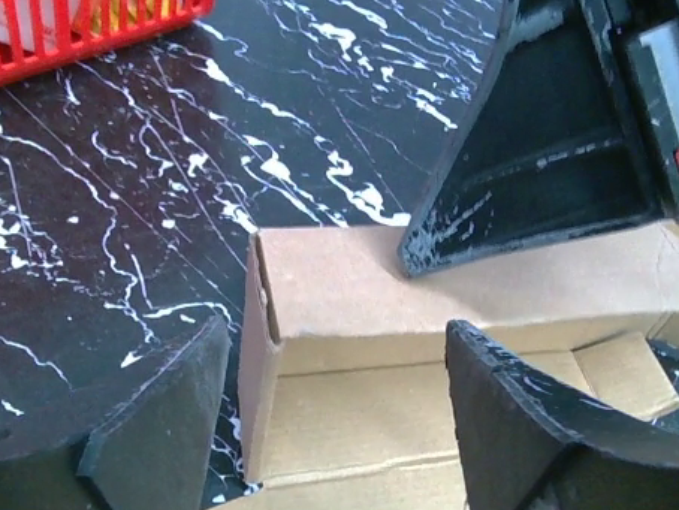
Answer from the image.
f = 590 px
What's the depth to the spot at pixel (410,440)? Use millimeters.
About 261 mm.
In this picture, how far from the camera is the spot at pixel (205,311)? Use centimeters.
The depth is 28.6 cm.
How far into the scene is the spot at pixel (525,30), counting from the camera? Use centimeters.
Its depth is about 15.4 cm.
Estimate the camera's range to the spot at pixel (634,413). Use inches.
The spot at pixel (634,413) sits about 11.2 in away.
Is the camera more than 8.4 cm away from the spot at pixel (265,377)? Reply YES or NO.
YES
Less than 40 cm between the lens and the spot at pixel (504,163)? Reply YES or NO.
YES
